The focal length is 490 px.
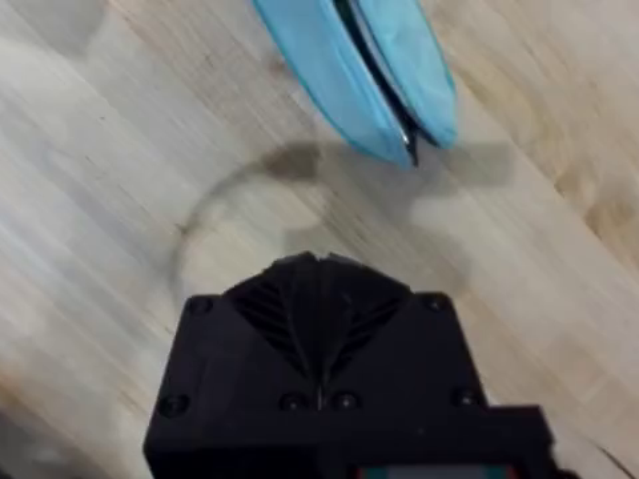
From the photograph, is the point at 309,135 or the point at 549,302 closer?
the point at 309,135

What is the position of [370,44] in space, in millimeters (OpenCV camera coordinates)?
(26, -101, 251)

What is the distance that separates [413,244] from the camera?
13.82 inches

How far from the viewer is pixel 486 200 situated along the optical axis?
346 mm

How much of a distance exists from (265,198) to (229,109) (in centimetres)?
6.5

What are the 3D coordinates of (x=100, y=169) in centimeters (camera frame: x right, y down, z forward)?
(-15.1, -4.8, 33.4)

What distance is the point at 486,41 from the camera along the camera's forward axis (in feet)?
1.071

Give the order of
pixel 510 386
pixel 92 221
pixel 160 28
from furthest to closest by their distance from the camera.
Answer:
pixel 510 386 > pixel 92 221 > pixel 160 28

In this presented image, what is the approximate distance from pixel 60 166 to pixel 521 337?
13.91 inches

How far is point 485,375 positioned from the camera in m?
0.372

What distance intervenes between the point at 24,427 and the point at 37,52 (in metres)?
0.276

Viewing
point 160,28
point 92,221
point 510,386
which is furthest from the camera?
point 510,386

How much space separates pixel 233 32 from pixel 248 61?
0.82 inches

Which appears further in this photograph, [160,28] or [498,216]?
[498,216]

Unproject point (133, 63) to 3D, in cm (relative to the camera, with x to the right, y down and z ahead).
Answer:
(-12.4, -11.8, 32.1)

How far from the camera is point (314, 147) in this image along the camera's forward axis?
1.102 feet

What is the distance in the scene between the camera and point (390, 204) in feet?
1.132

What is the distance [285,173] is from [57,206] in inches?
6.33

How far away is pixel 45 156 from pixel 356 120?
0.705ft

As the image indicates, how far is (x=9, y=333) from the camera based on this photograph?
1.166 ft

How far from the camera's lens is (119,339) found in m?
0.359

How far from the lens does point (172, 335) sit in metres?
0.360
